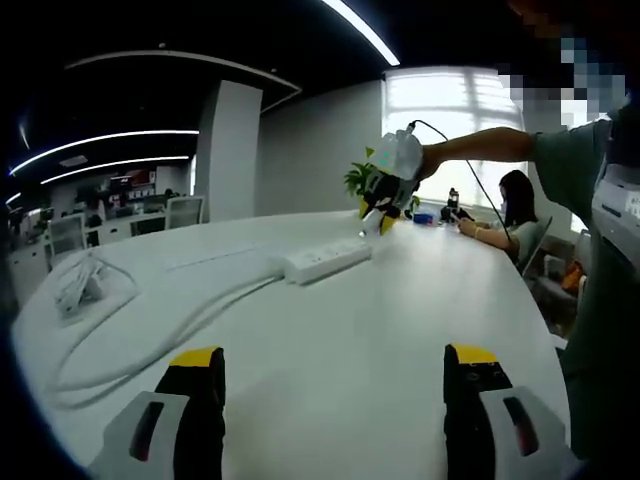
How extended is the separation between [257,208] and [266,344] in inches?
157.12

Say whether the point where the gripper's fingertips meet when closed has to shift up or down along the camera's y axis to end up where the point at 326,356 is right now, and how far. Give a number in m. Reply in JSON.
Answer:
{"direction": "down", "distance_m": 0.034}

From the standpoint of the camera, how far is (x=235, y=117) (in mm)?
2341

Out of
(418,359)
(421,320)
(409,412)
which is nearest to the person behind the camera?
(409,412)

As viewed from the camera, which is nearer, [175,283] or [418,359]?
[418,359]

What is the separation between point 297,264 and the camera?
298 millimetres

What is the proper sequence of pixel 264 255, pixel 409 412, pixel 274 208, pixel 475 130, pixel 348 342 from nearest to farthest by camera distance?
pixel 409 412
pixel 348 342
pixel 264 255
pixel 475 130
pixel 274 208

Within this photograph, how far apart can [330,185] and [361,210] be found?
2.473 metres

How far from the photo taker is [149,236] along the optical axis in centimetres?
59.3

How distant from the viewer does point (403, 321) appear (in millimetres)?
206

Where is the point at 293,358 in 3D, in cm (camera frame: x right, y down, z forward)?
(-2.8, 8.5, 15.3)

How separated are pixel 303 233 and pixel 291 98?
3328 mm

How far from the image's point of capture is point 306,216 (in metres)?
1.089

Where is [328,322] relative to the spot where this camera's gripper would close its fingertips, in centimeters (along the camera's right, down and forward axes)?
(0.2, 2.0, 8.1)

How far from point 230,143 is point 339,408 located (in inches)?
124.89

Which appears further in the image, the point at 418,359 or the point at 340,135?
the point at 340,135

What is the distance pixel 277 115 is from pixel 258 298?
385.3 centimetres

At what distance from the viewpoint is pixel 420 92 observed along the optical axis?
5.912 feet

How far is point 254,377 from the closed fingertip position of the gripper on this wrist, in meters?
0.065

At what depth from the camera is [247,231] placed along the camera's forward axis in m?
0.663

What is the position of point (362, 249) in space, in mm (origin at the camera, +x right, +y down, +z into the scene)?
(63, -4, 391)

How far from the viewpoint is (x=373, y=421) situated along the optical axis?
0.096 m

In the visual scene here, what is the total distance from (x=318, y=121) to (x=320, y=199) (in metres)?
1.186

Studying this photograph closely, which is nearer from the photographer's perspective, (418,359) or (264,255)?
(418,359)

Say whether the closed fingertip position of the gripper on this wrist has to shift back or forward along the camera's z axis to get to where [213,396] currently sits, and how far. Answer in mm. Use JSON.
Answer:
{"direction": "back", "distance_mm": 67}

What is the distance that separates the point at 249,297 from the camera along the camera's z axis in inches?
9.72

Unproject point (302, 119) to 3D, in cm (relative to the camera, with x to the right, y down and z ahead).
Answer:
(-40.9, -205.5, 281.7)
